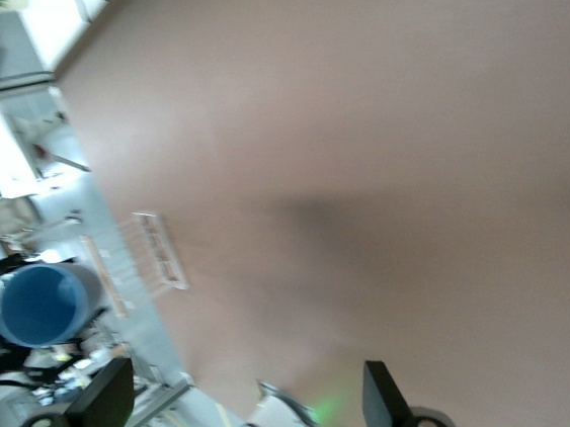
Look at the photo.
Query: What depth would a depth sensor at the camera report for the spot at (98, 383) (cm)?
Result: 12.6 centimetres
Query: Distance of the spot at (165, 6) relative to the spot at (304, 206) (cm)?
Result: 39.8 centimetres
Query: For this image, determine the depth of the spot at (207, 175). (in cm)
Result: 76.3 centimetres
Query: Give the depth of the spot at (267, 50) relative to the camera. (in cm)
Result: 52.4 centimetres
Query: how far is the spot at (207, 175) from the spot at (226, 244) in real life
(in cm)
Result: 15.3 centimetres
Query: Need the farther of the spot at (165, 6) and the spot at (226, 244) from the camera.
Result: the spot at (226, 244)
